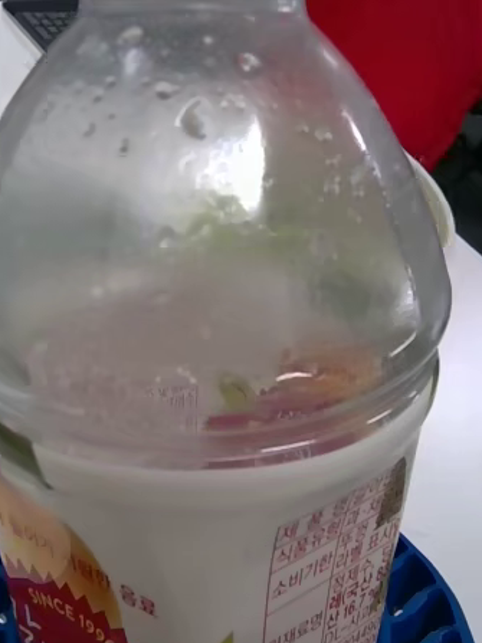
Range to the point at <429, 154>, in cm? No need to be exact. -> Approx. 105 cm
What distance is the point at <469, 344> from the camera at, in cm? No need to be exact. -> Approx. 75 cm
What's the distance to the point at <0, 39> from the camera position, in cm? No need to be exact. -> Approx. 79 cm
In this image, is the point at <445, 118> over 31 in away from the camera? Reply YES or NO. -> YES
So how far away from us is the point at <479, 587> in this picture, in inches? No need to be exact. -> Approx. 21 in
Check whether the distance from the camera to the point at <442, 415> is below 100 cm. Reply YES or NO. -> YES
